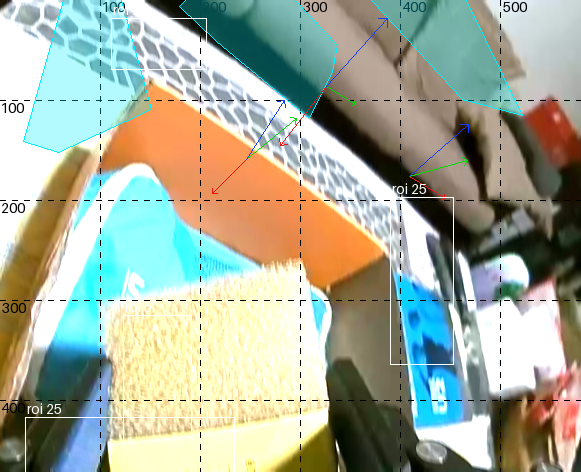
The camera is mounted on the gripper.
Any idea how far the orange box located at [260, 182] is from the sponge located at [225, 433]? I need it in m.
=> 0.211
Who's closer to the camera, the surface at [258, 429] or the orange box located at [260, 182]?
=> surface at [258, 429]
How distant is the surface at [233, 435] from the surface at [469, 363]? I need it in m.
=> 0.682
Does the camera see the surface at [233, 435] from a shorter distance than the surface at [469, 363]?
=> yes
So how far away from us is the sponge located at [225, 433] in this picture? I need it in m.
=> 0.092
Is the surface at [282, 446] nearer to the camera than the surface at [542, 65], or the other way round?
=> surface at [282, 446]
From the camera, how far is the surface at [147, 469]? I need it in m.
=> 0.086
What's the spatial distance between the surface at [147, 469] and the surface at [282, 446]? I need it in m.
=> 0.033
